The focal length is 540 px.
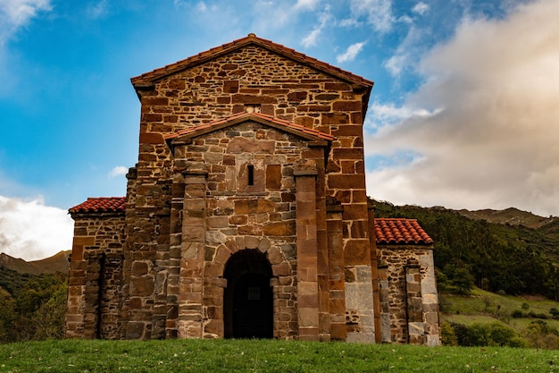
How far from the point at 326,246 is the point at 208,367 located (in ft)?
16.2

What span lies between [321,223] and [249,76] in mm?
6322

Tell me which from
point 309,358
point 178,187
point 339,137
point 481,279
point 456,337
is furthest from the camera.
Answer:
point 481,279

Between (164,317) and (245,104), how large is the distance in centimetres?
723

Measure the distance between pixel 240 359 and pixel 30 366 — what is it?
389 cm

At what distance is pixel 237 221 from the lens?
13719mm

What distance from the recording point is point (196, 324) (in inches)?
507

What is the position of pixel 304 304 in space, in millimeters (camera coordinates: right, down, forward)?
(592, 2843, 12906)

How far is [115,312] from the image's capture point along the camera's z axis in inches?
719

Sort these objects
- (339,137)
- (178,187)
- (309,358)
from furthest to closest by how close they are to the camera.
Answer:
(339,137)
(178,187)
(309,358)

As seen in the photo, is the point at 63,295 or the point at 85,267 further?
the point at 63,295

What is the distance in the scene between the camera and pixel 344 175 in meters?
16.8

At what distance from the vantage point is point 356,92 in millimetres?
17625

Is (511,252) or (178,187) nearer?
(178,187)

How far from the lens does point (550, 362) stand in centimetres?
1122

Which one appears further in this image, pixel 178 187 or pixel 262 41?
pixel 262 41

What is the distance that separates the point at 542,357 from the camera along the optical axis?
1198 cm

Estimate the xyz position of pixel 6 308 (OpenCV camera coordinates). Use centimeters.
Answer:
(-2573, 1145, 5047)

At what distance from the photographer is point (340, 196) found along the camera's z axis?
1658 cm

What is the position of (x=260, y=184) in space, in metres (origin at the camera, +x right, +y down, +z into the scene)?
(-0.50, -0.05, 13.98)

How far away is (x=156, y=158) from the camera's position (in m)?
17.0

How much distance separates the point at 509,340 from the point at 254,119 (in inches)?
1457

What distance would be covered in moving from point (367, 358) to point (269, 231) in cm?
414
